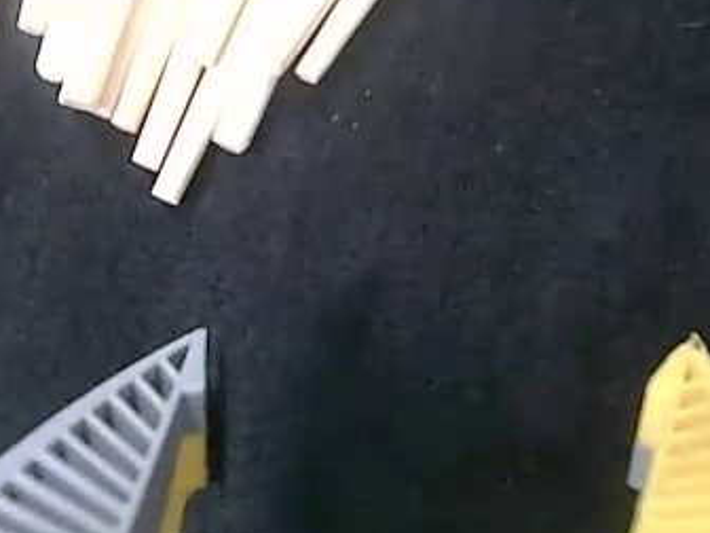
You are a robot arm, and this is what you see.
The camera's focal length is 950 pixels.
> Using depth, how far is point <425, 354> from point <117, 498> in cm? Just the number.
7.7
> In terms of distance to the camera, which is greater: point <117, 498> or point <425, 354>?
point <425, 354>
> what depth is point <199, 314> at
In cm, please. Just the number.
17.9
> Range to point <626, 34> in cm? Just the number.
17.4
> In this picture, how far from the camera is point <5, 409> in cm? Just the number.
18.2
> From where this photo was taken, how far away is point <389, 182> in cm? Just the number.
17.7
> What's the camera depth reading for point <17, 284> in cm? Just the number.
18.1
